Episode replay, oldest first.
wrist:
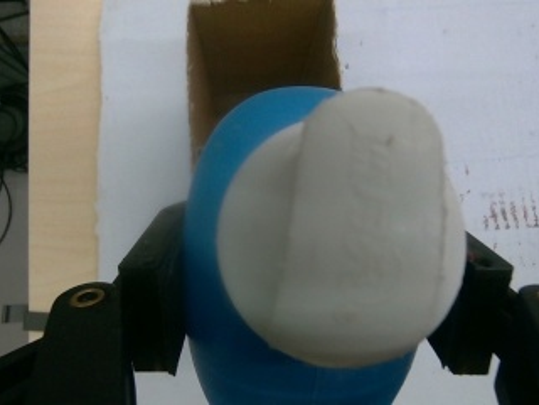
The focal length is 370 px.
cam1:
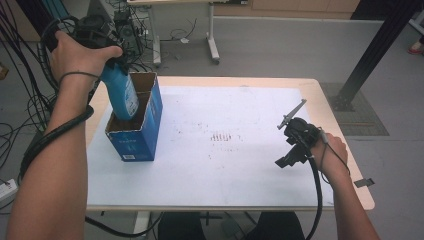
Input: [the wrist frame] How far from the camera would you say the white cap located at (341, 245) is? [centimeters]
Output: Approx. 5.7 centimetres
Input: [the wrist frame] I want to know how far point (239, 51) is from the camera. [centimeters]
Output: Approx. 30.5 centimetres
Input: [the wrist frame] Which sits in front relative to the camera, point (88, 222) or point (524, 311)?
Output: Point (524, 311)
